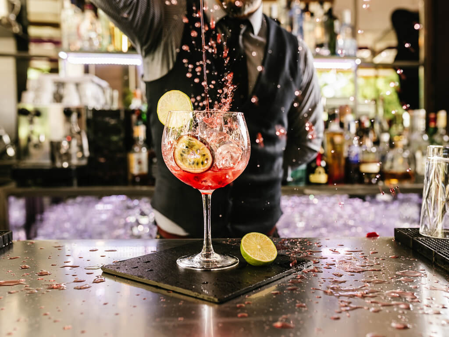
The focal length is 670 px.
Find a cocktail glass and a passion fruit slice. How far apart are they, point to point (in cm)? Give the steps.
Cocktail glass: at (206, 166), depth ≈ 96.9 cm
Passion fruit slice: at (192, 155), depth ≈ 96.6 cm
Gap in the image plane ≈ 2.5 cm
Depth gap = 96.9 - 96.6 = 0.3 cm
Distance = sqrt(gap in the image plane^2 + depth gap^2) = sqrt(2.5^2 + 0.3^2) = 2.5 cm
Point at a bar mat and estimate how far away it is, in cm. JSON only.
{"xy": [204, 280], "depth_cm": 91.4}
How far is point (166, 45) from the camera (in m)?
1.395
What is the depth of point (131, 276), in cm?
93.0
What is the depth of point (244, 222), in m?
1.411
